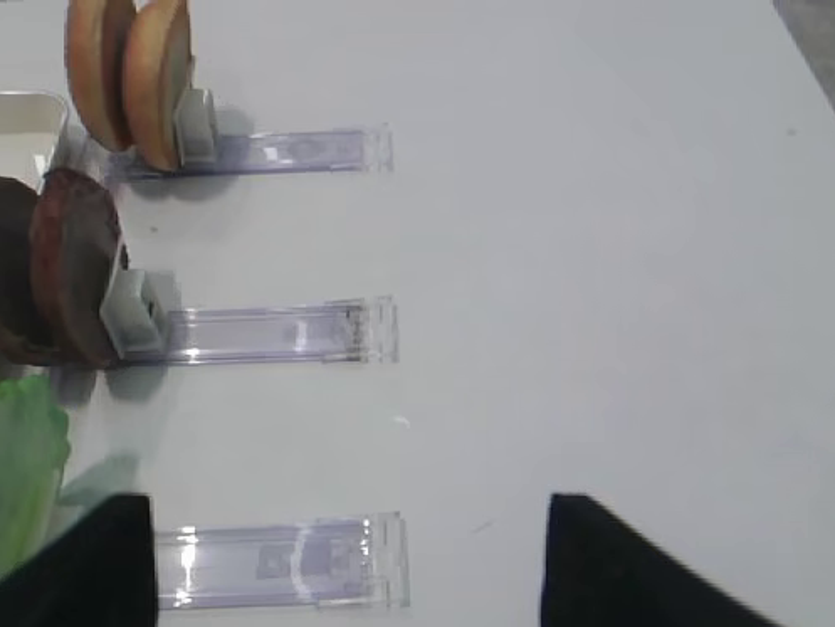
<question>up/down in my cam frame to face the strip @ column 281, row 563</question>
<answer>Nudge it down.</answer>
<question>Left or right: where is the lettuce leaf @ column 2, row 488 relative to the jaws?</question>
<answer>Hmm, left.</answer>
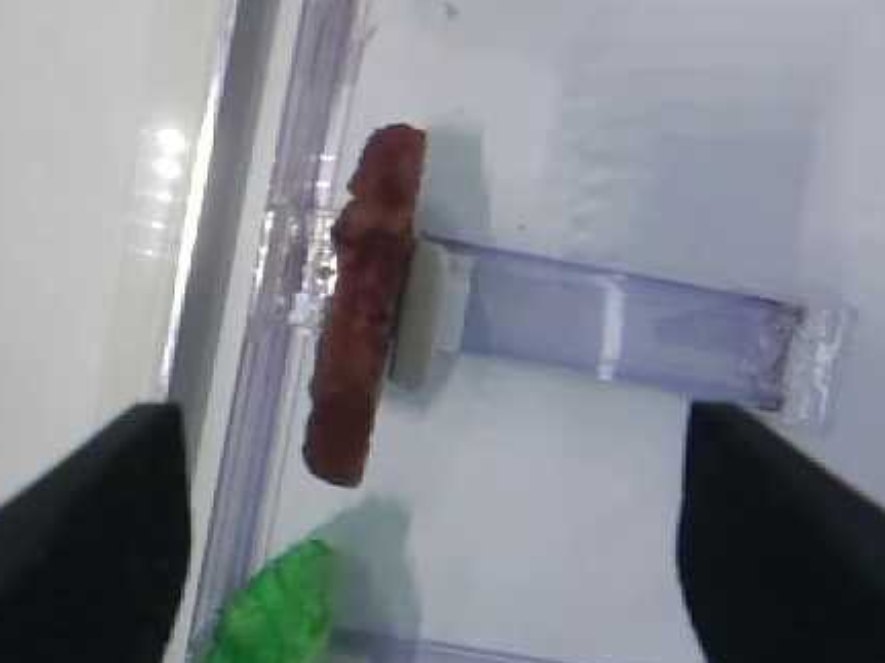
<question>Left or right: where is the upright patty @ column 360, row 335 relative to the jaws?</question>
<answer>Hmm, left.</answer>
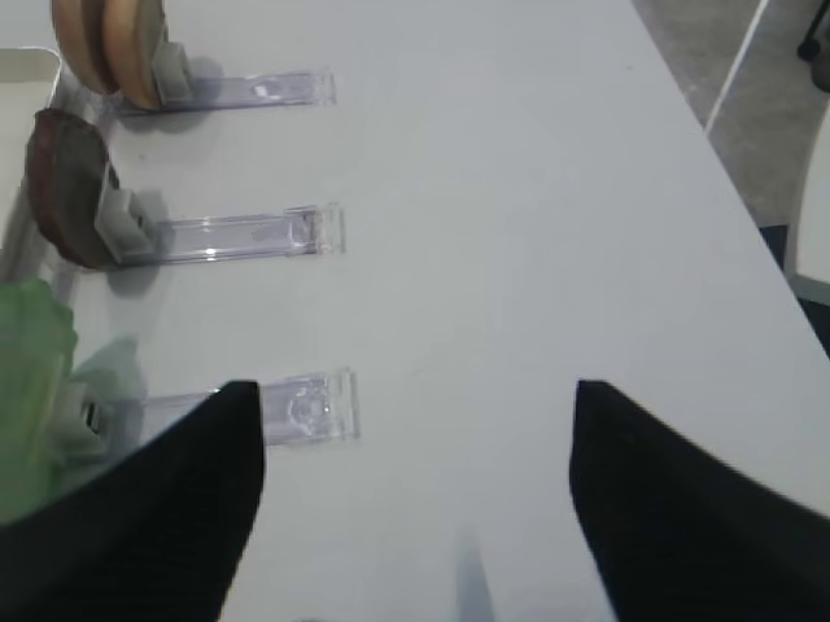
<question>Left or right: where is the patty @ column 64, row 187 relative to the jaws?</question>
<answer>Hmm, left.</answer>
